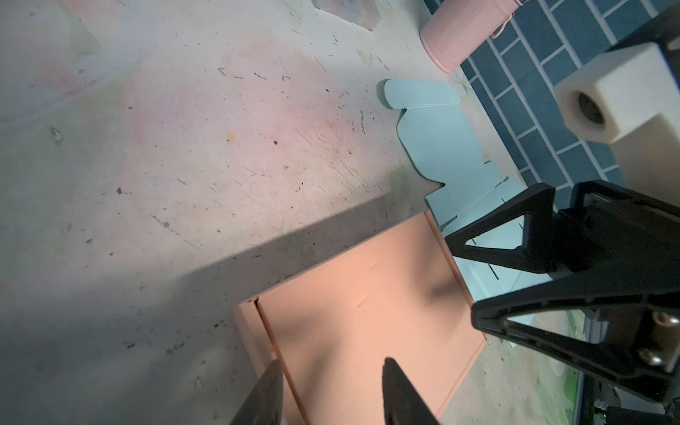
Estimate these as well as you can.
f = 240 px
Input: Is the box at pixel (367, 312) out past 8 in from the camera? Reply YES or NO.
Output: NO.
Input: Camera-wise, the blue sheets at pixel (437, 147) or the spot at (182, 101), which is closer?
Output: The spot at (182, 101), it seems.
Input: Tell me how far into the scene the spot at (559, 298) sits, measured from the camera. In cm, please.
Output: Maybe 11.7 cm.
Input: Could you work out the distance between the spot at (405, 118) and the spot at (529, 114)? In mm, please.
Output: Straight line: 384 mm.
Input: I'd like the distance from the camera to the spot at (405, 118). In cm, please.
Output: Depth: 30.2 cm.
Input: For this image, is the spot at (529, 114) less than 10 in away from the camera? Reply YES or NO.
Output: NO.
